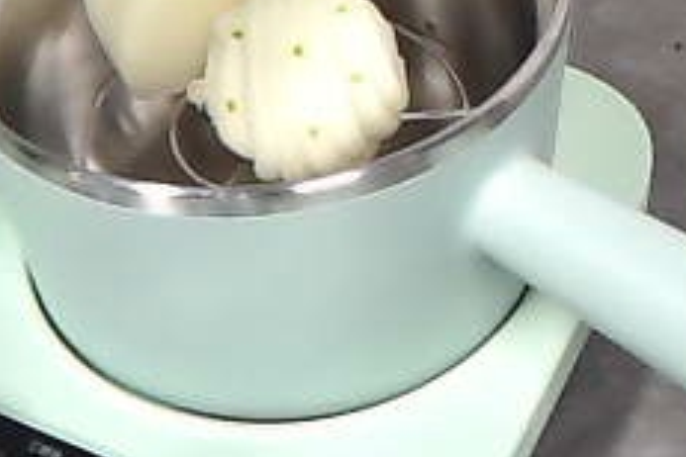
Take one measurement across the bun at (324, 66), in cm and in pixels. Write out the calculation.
Physical span ≈ 5.3 cm
Edges: (220, 141), (387, 22)
Apparent span = √((387 - 220)² + (141 - 22)²) = 205 px
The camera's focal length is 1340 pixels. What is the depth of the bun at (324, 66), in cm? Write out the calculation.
Distance = focal length · physical span / apparent span = 1340 · 5.3 / 205 = 34.6 cm
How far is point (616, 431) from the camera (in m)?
0.409
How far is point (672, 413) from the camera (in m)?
0.411
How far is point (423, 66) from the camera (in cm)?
38.0
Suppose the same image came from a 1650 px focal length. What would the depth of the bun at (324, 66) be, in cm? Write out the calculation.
Distance = focal length · physical span / apparent span = 1650 · 5.3 / 205 = 42.7 cm
